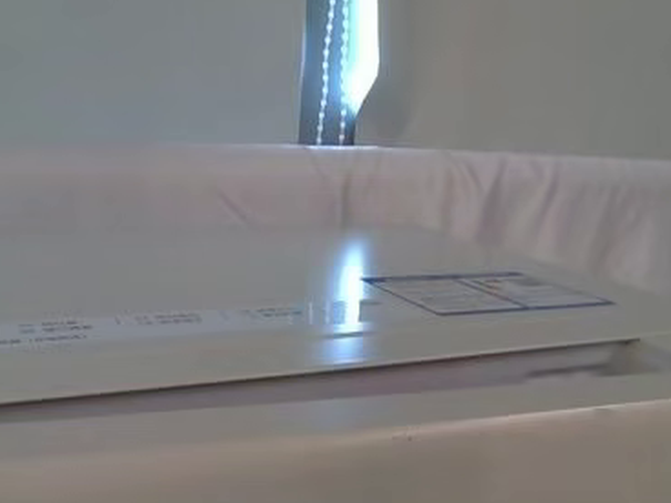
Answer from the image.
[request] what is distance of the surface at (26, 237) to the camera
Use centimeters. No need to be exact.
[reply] around 43cm
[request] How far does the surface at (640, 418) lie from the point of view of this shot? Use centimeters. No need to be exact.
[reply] around 20cm
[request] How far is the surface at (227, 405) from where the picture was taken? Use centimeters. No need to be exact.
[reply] around 19cm
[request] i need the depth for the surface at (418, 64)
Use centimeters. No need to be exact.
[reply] around 84cm
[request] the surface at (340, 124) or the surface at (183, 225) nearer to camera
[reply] the surface at (183, 225)
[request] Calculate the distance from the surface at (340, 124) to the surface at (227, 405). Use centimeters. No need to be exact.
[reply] around 65cm
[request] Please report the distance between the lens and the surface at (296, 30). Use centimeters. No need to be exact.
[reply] around 78cm
